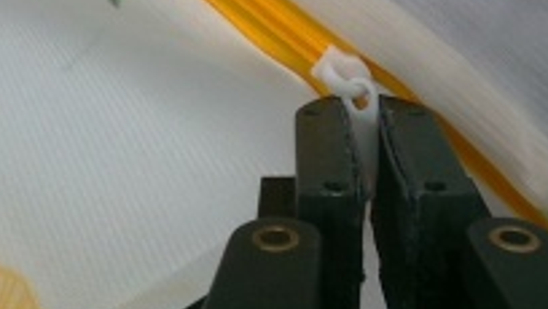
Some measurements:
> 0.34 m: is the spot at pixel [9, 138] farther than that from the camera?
No
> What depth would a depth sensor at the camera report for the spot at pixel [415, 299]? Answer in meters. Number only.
0.077
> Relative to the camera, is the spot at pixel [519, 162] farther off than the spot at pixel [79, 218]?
No
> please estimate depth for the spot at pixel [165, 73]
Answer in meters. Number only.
0.140
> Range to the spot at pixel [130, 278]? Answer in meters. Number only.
0.137
